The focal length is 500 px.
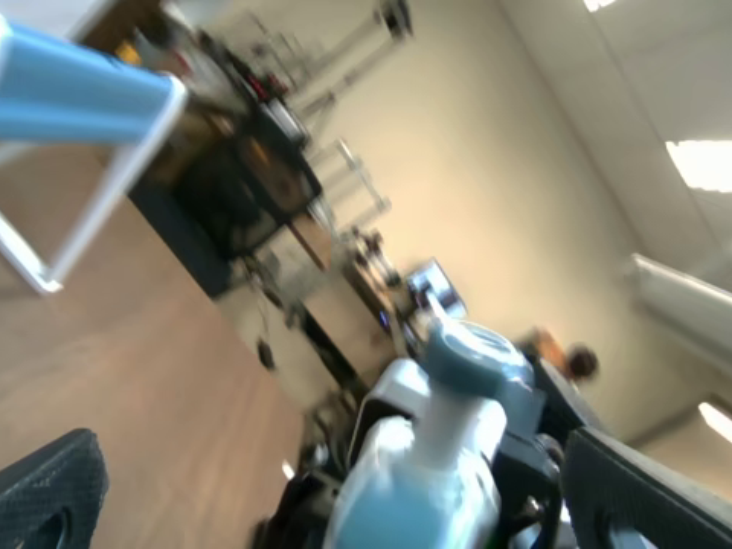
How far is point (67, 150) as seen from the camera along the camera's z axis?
79.1 centimetres

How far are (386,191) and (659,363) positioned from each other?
2.37 meters

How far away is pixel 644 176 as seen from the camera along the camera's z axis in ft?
10.62

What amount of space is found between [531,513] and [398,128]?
9.800 ft

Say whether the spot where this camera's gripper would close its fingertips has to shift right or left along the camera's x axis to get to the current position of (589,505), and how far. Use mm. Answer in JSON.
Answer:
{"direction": "right", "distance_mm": 45}

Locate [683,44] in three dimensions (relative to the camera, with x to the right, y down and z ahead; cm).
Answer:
(151.6, -110.1, 251.0)

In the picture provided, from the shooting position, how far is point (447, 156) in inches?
124.08

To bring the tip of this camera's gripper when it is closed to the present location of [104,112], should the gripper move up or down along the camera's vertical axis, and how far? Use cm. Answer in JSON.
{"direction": "up", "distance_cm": 16.5}

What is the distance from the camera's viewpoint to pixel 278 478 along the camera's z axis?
0.78 m

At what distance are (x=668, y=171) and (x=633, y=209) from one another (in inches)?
19.27

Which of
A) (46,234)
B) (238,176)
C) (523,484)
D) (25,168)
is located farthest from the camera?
(238,176)

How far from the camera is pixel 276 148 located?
1.45 metres

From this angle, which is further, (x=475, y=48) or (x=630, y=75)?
(x=475, y=48)

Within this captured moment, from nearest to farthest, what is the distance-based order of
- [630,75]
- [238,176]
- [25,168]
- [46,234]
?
1. [46,234]
2. [25,168]
3. [238,176]
4. [630,75]

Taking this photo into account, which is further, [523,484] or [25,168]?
[25,168]

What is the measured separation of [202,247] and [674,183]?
2868 mm

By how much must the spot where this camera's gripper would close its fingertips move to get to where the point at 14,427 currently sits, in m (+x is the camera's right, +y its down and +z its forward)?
(-0.308, 0.102, 0.318)

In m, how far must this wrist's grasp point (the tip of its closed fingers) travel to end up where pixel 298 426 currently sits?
0.92

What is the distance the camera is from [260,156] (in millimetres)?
1434

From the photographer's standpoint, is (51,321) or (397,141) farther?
(397,141)

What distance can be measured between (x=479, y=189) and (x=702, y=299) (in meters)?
1.55

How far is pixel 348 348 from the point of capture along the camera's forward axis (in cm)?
256.2

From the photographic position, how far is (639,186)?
3.33 m

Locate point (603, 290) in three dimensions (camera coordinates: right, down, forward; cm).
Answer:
(162.3, 11.1, 356.2)

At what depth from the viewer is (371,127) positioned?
3.01 metres

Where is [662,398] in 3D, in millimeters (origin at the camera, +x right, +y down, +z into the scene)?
(2137, 902, 3770)

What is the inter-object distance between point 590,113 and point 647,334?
5.267ft
